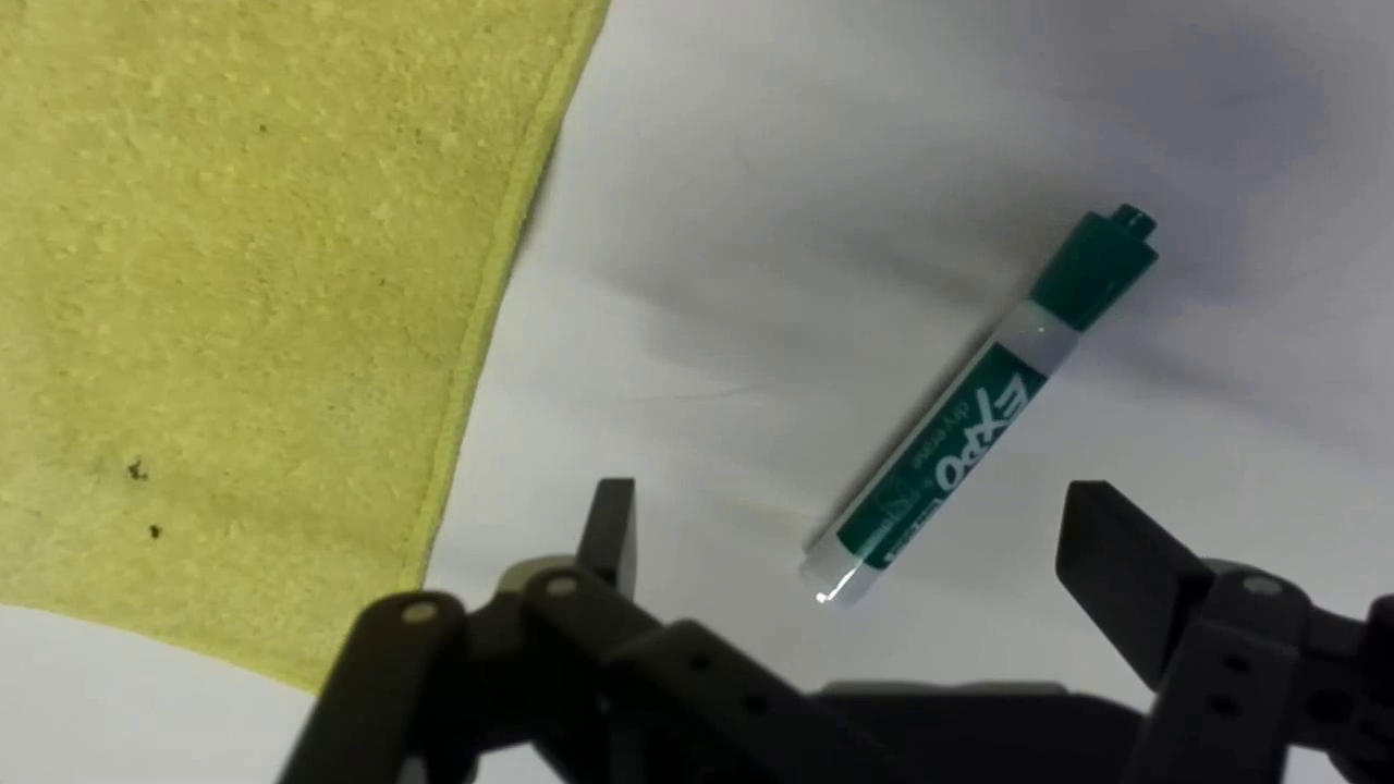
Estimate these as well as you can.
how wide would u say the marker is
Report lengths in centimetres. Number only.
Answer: 1.8
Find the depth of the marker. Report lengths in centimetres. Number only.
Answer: 19.7
